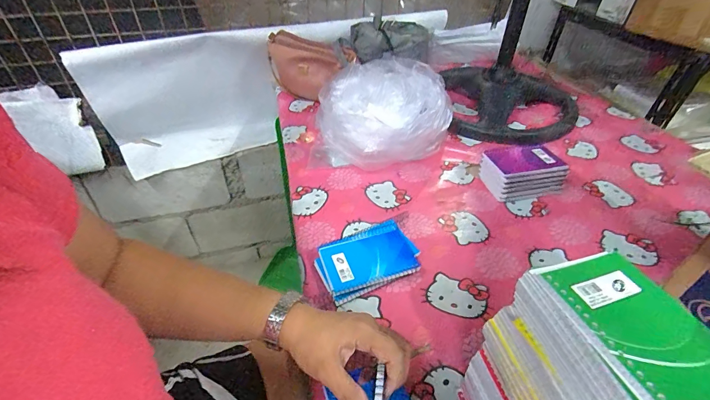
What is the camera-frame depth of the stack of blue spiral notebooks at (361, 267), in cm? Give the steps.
Edge pixels: (322, 282), (413, 242)
Real size across the line of sight ≈ 15.0 cm
Apparent size = √((413 − 322)² + (282 − 242)²) = 99 px
Focal length ≈ 360 px
Distance from the camera = focal length × real size / apparent size = 360 × 15.0 / 99 = 54.5 cm
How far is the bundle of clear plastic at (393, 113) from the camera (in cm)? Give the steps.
Edge pixels: (316, 114), (453, 114)
Real size across the line of sight ≈ 29.7 cm
Apparent size = 453 − 316 = 137 px
Distance from the camera = focal length × real size / apparent size = 360 × 29.7 / 137 = 78.0 cm
